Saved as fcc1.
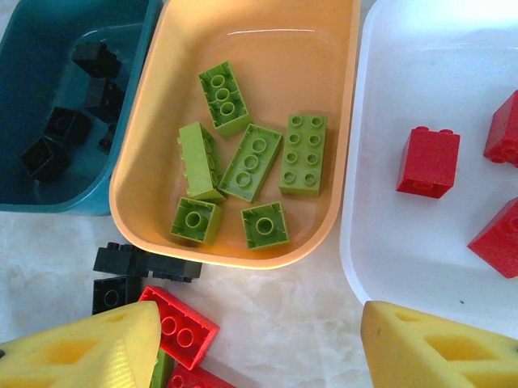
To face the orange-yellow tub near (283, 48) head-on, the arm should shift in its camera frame up.
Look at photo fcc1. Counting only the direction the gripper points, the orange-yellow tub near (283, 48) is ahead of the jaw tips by 26.6 cm.
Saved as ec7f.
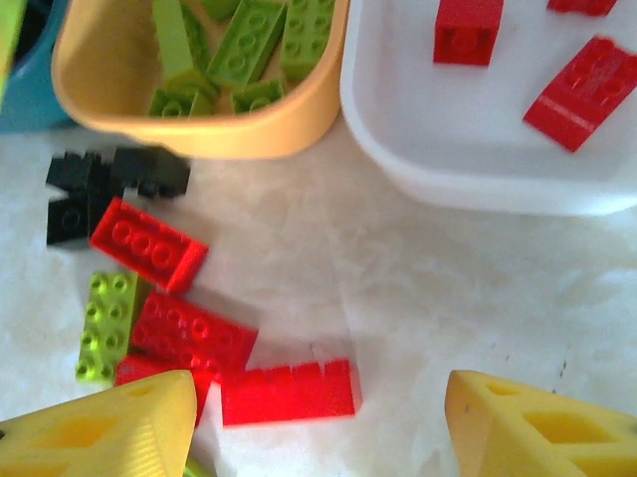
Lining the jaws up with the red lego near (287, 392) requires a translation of 1.5 cm left and 6.8 cm down.
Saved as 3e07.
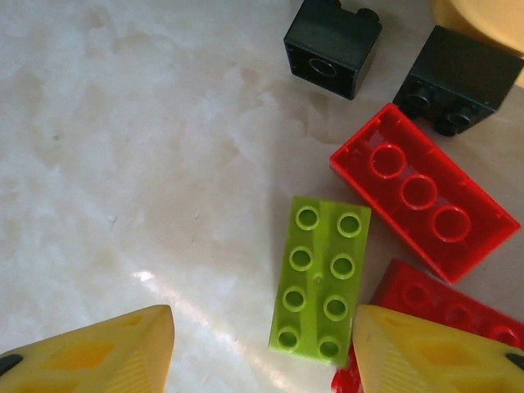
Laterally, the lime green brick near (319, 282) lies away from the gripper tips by 2.2 cm right.
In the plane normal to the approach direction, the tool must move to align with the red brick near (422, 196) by 5.9 cm right and 2.2 cm up.
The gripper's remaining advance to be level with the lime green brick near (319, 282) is 3.1 cm.
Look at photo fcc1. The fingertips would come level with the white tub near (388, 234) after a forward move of 13.4 cm.
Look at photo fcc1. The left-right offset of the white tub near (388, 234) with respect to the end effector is 9.8 cm right.
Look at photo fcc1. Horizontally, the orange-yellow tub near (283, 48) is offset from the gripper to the right.
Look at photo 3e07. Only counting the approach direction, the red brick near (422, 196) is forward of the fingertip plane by 3.9 cm.
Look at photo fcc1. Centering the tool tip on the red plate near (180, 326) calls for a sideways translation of 5.9 cm left.
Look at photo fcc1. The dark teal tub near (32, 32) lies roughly 38.8 cm from the fingertips.
